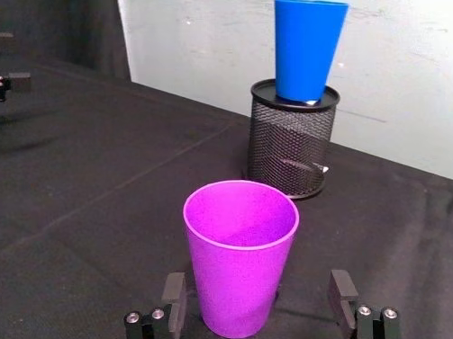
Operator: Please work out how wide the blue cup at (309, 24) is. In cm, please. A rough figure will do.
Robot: 5 cm wide.
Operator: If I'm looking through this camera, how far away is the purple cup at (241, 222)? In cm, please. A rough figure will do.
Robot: Approximately 24 cm.
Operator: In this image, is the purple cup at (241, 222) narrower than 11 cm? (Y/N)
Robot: Y.
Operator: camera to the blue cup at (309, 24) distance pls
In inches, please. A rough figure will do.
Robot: I'd say 11 in.
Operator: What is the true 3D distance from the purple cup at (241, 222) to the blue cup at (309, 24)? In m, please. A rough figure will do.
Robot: Around 0.17 m.
